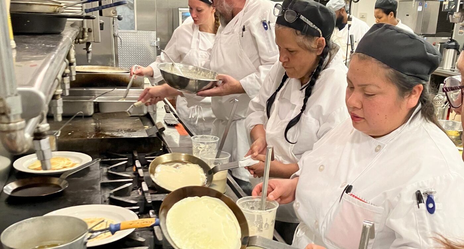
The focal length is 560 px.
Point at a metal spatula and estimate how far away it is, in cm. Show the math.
Pixel: (129, 84)
Opposite edges: (123, 100), (137, 65)
Span in pixels = √((137 − 123)² + (100 − 65)²) = 38 px
Actual span ≈ 19.3 cm
Distance from the camera = focal length × actual span ÷ span in pixels = 560 × 19.3 ÷ 38 = 284.4 cm
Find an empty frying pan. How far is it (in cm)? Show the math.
Pixel: (42, 183)
Opposite edges: (5, 193), (99, 159)
Span in pixels = √((99 − 5)² + (193 − 159)²) = 100 px
Actual span ≈ 35.0 cm
Distance from the camera = focal length × actual span ÷ span in pixels = 560 × 35.0 ÷ 100 = 196.0 cm
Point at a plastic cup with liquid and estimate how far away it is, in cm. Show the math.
Pixel: (259, 215)
Opposite edges: (246, 196), (272, 237)
Span in pixels = √((272 − 246)² + (237 − 196)²) = 49 px
Actual span ≈ 13.8 cm
Distance from the camera = focal length × actual span ÷ span in pixels = 560 × 13.8 ÷ 49 = 157.7 cm
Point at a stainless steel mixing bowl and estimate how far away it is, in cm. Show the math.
Pixel: (189, 77)
Opposite edges: (161, 72), (216, 82)
Span in pixels = √((216 − 161)² + (82 − 72)²) = 56 px
Actual span ≈ 23.7 cm
Distance from the camera = focal length × actual span ÷ span in pixels = 560 × 23.7 ÷ 56 = 237.0 cm
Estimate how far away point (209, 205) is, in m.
1.617
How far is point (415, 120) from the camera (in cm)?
160.5
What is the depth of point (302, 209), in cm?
174.1
